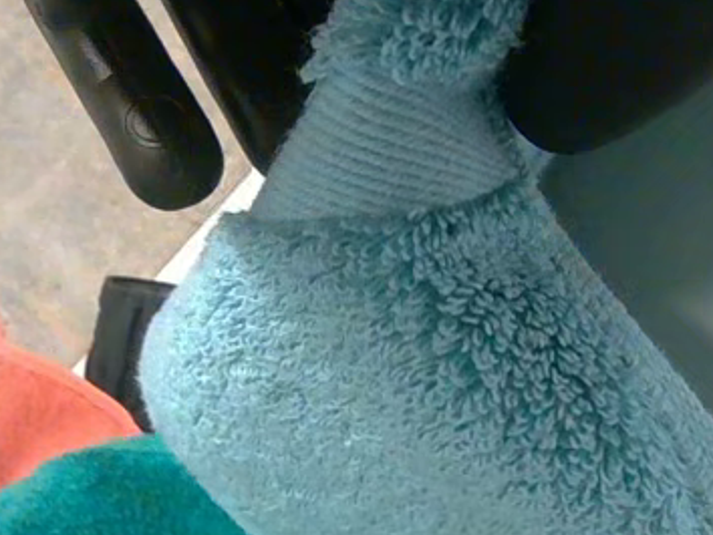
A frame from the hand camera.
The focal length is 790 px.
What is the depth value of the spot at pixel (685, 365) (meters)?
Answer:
approx. 0.229 meters
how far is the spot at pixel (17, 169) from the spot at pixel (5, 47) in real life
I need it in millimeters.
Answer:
approx. 95 millimeters
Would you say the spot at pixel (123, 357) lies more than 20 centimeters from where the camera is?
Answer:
yes
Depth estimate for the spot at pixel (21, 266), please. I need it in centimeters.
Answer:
approx. 64.9 centimeters
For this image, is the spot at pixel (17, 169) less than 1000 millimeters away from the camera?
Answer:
yes
